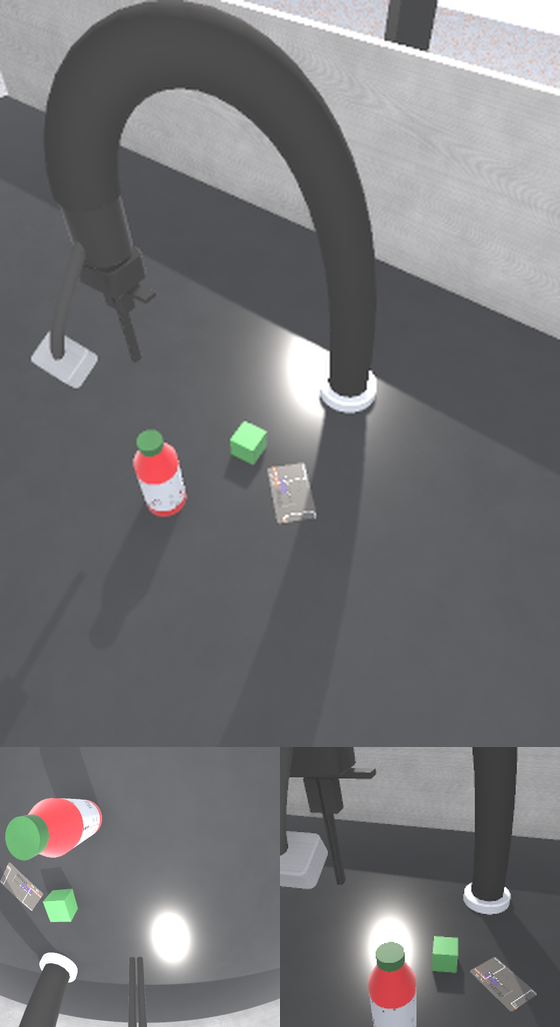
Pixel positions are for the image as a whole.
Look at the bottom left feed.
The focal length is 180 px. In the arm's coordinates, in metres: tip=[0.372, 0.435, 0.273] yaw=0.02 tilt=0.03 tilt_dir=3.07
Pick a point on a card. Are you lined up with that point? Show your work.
Card: pixel (21, 887)
Spot straight below the gripper: (138, 863)
Error right in the picture ≈ -0.208 m
Error up in the picture ≈ -0.037 m
Picture right, in the arm's axes = (cos(yaw), sin(yaw)) = (cos(0.02), sin(0.02)) = (1.000, 0.020)
Picture up, in the arm's axes = (-sin(yaw), cos(yaw)) = (-0.020, 1.000)
Move = error right * picture right + error up * picture up = -0.208 * (1.000, 0.020) + (-0.037) * (-0.020, 1.000) = (-0.207, -0.041) m
Goal = tip + move = (0.372, 0.435) + (-0.207, -0.041) = (0.165, 0.394) m
Distance to move = sqrt((-0.207)^2 + (-0.041)^2) = 0.211 m
Lined up (within 0.02 m)? 0.211 >= 0.02, so no
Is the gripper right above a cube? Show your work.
Cube: pixel (60, 905)
Spot straight below the gripper: (138, 863)
Error right in the picture ≈ -0.112 m
Error up in the picture ≈ -0.050 m
Picture right, in the arm's axes = (cos(yaw), sin(yaw)) = (cos(0.02), sin(0.02)) = (1.000, 0.020)
Picture up, in the arm's axes = (-sin(yaw), cos(yaw)) = (-0.020, 1.000)
Move = error right * picture right + error up * picture up = -0.112 * (1.000, 0.020) + (-0.050) * (-0.020, 1.000) = (-0.111, -0.052) m
Goal = tip + move = (0.372, 0.435) + (-0.111, -0.052) = (0.261, 0.383) m
Distance to move = sqrt((-0.111)^2 + (-0.052)^2) = 0.123 m
Lined up (within 0.02 m)? 0.123 >= 0.02, so no
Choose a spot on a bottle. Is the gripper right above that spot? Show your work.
Bottle: pixel (52, 828)
Spot straight below the gripper: (138, 863)
Error right in the picture ≈ -0.060 m
Error up in the picture ≈ 0.069 m
Picture right, in the arm's axes = (cos(yaw), sin(yaw)) = (cos(0.02), sin(0.02)) = (1.000, 0.020)
Picture up, in the arm's axes = (-sin(yaw), cos(yaw)) = (-0.020, 1.000)
Move = error right * picture right + error up * picture up = -0.060 * (1.000, 0.020) + 0.069 * (-0.020, 1.000) = (-0.061, 0.068) m
Goal = tip + move = (0.372, 0.435) + (-0.061, 0.068) = (0.311, 0.503) m
Distance to move = sqrt((-0.061)^2 + 0.068^2) = 0.091 m
Lined up (within 0.02 m)? 0.091 >= 0.02, so no
